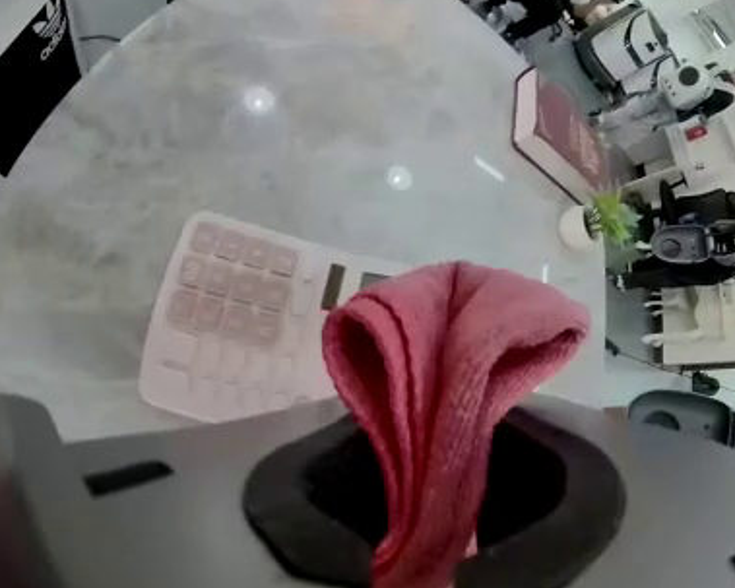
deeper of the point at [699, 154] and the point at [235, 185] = the point at [699, 154]
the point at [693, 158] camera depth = 5.6 feet
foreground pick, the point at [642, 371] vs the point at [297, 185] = the point at [297, 185]
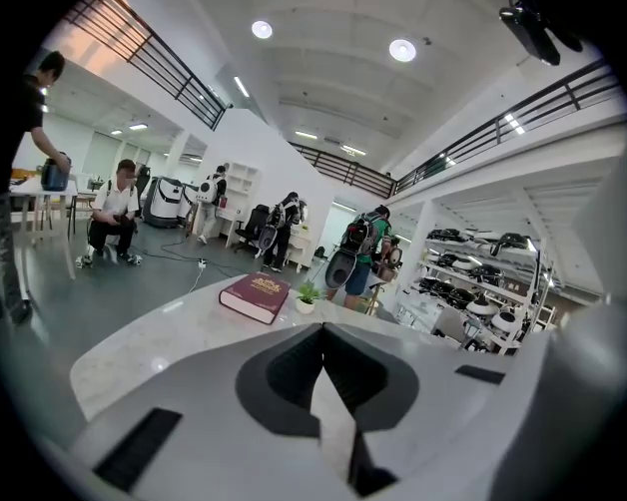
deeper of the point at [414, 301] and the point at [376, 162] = the point at [376, 162]
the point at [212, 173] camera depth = 11.1 feet
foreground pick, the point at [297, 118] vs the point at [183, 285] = the point at [183, 285]
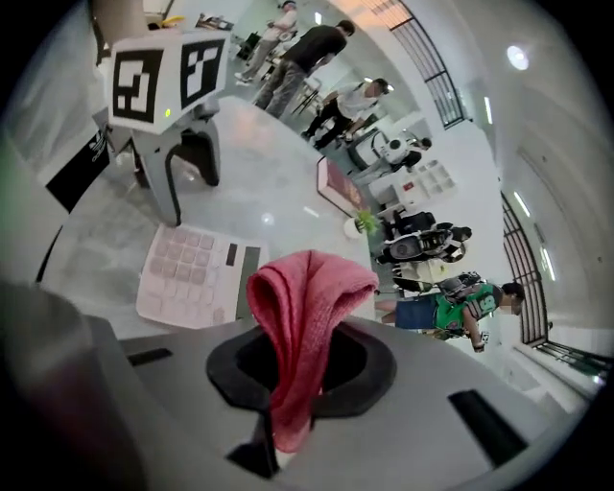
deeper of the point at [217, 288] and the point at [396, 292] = the point at [396, 292]
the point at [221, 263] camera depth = 0.5 feet
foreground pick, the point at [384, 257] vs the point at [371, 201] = the point at [384, 257]
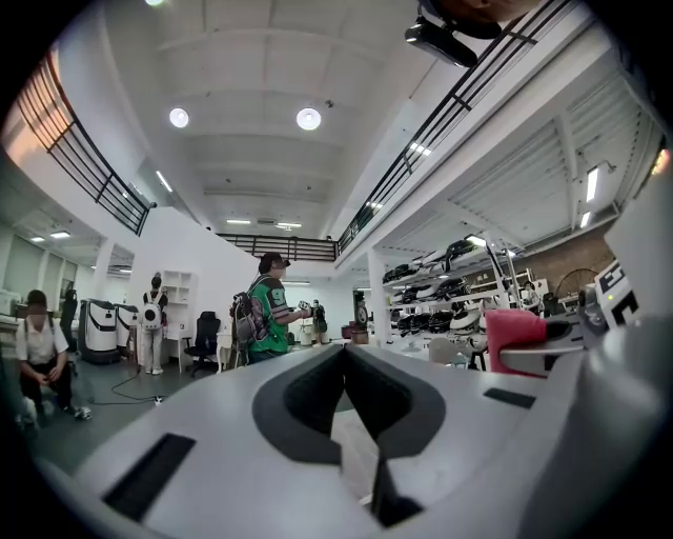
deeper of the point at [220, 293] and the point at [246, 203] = the point at [246, 203]
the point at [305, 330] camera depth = 18.5 feet
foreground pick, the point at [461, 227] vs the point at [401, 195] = the point at [401, 195]
